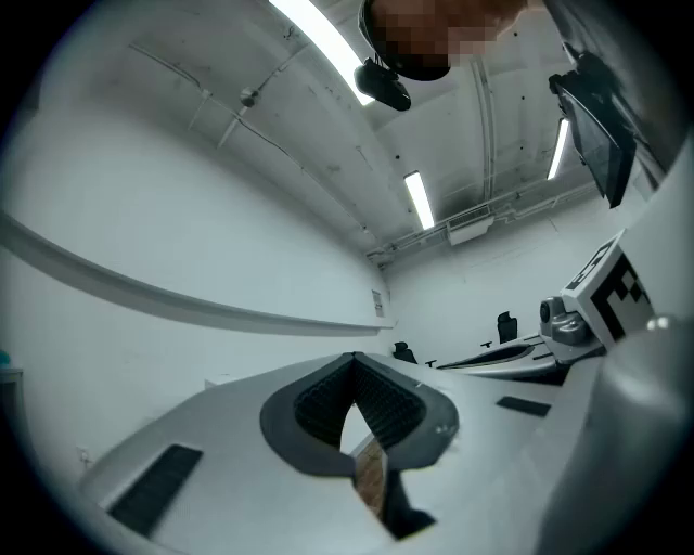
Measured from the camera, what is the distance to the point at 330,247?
7.301ft

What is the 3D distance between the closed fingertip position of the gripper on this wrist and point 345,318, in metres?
1.916

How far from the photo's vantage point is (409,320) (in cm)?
317.0

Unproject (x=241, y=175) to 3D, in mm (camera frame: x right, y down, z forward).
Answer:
(-1055, -1005, 1284)

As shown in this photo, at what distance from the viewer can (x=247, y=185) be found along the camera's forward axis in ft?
4.357

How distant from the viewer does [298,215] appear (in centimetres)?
186.5

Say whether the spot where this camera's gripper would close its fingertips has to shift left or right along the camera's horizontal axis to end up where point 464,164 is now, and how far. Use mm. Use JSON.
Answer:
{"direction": "right", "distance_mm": 1689}

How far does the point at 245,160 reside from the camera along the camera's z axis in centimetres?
132.8

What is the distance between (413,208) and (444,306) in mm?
1903

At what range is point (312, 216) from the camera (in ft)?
6.961

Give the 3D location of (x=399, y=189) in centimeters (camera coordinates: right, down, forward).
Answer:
(72.2, -125.0, 210.2)

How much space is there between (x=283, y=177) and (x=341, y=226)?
111.6cm

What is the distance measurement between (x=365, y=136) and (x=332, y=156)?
0.449 meters

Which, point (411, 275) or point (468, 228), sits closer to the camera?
point (468, 228)

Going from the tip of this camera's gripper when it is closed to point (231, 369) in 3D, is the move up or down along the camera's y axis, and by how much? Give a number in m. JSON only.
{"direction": "down", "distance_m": 0.584}

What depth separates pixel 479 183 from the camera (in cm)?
209.8

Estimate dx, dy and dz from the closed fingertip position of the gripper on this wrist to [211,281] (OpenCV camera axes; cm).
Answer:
(-89.4, -2.5, 77.1)

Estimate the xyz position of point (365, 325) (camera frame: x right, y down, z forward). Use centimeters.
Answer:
(25.3, 71.3, 232.0)

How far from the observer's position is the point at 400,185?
2065 mm

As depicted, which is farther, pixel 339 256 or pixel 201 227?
pixel 339 256

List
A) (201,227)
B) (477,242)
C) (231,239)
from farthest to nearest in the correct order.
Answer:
(477,242) > (231,239) > (201,227)

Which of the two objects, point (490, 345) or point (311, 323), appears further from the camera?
point (490, 345)

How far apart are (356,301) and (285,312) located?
1191mm

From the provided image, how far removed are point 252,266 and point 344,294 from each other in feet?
4.001

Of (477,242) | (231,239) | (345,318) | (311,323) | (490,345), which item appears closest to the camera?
(231,239)

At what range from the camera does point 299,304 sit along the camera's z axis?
1459 millimetres

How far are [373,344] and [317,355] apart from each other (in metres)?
1.288
